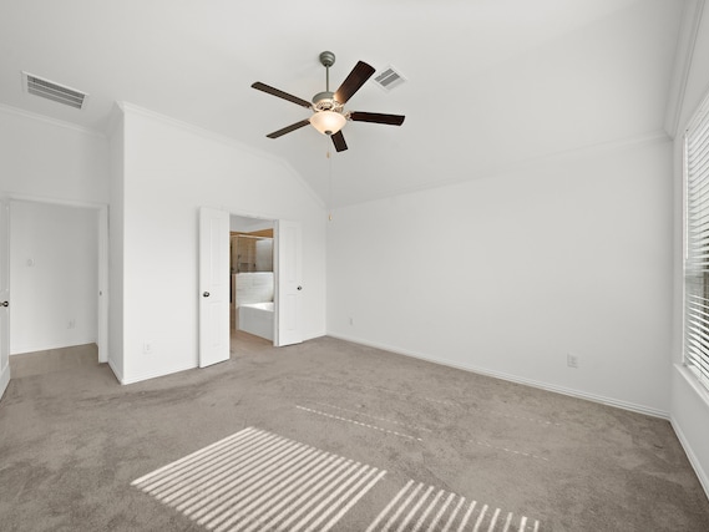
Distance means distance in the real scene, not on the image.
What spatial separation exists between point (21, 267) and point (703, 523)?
714 cm

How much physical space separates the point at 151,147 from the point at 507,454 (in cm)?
446

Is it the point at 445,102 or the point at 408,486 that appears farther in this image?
the point at 445,102

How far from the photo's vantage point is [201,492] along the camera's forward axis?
1.74 meters

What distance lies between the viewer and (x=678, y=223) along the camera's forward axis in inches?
99.7

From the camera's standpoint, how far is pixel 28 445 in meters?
2.14

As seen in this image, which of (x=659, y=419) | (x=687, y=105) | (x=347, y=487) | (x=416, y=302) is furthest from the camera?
(x=416, y=302)

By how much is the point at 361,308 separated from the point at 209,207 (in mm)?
2752

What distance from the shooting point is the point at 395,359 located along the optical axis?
14.3 ft

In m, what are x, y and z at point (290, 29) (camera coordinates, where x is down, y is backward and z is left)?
(-1.79, -2.37, 0.48)

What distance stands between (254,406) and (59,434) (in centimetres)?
141

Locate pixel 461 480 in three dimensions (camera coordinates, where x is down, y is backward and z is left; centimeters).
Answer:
(129, -191, -64)

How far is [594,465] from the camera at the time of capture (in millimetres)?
2079

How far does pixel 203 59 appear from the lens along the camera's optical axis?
2712 millimetres

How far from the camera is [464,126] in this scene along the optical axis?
3393 mm

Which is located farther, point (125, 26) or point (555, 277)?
point (555, 277)

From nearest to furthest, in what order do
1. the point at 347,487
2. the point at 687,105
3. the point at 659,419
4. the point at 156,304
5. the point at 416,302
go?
the point at 347,487
the point at 687,105
the point at 659,419
the point at 156,304
the point at 416,302

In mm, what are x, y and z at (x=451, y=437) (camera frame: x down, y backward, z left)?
(1285, -2379, -724)

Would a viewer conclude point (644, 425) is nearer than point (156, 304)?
Yes

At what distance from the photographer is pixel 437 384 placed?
346 centimetres

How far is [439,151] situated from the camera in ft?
12.5

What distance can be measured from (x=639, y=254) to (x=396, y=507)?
115 inches

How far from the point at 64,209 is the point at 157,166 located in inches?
93.1
